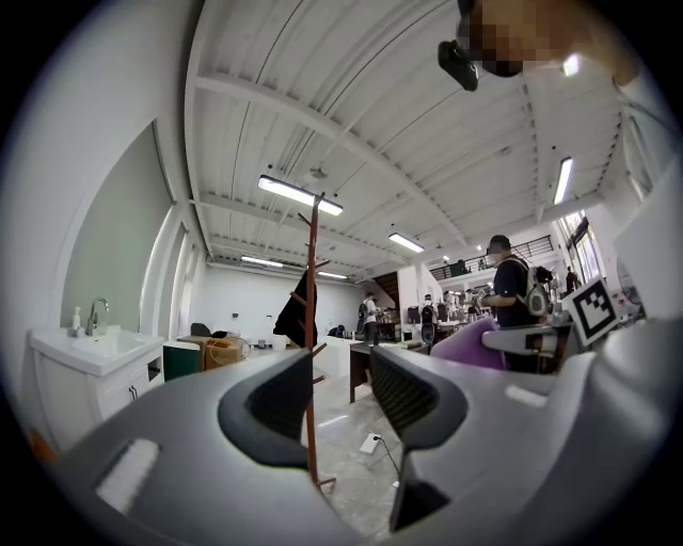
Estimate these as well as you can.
Measured from the camera, the surface at 470,186 is 6.4 feet away.
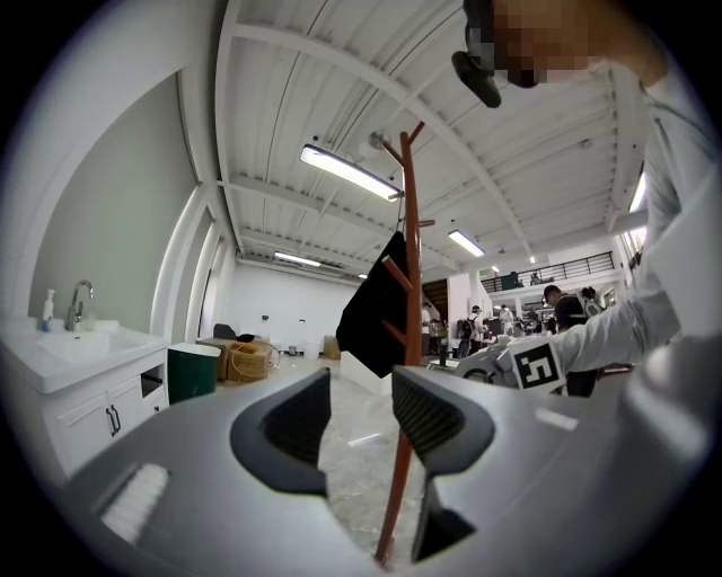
Measured from the camera, the surface at 254,325 is 13.0 feet away.
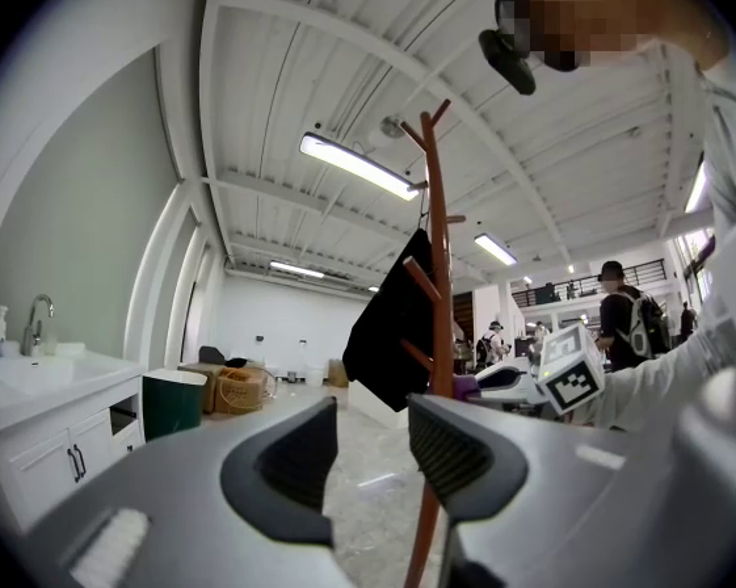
Measured from the camera, the surface at 290,302 is 14.8 feet away.
